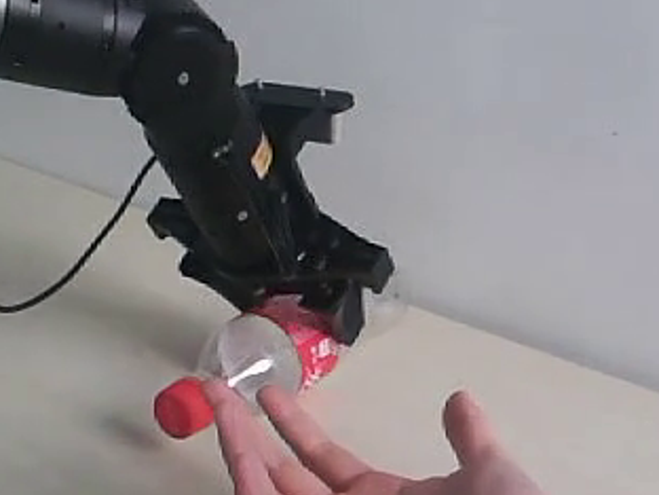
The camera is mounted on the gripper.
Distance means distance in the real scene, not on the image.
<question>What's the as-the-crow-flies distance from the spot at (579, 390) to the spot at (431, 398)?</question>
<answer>11.0 centimetres</answer>
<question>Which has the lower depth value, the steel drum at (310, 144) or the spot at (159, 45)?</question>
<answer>Steel drum not found</answer>
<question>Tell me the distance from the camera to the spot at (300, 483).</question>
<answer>42.9 centimetres</answer>
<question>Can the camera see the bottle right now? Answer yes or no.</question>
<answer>Yes</answer>
